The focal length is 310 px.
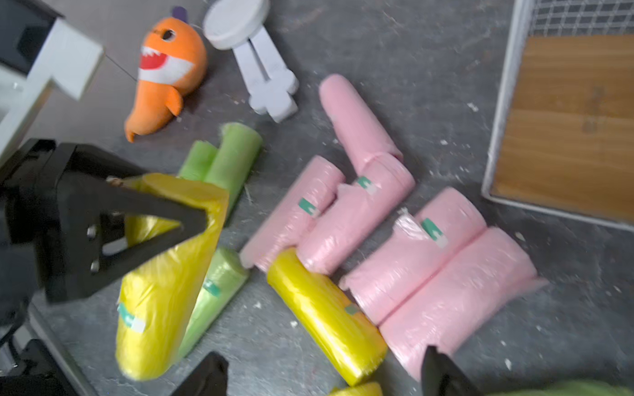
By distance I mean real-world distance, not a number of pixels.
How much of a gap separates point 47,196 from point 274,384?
0.870ft

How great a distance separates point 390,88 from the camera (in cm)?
40.4

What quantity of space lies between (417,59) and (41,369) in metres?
0.670

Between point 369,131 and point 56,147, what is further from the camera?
point 369,131

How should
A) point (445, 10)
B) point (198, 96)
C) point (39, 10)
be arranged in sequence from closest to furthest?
point (39, 10) < point (445, 10) < point (198, 96)

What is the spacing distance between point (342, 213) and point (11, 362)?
1.900 ft

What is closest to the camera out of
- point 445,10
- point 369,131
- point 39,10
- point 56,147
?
point 39,10

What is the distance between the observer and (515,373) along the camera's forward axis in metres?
0.246

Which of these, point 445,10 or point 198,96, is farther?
point 198,96

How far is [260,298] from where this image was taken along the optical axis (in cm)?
36.9

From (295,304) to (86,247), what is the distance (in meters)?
0.185

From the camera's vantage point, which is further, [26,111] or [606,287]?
[606,287]

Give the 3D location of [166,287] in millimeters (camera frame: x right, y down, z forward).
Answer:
(-97, 54, 204)

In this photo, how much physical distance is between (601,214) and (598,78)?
0.445 feet

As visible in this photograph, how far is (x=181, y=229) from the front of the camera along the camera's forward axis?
192mm

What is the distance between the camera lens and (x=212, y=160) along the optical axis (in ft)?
1.438

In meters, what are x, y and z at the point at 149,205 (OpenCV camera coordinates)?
(-0.094, 0.004, 0.176)

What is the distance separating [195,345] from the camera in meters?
0.381

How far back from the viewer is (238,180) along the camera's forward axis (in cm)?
41.7

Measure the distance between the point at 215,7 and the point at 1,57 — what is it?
0.517 meters

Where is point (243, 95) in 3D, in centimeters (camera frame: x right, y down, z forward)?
(-12.5, -16.4, 52.4)

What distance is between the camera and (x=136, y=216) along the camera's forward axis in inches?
7.37

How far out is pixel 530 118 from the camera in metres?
0.304
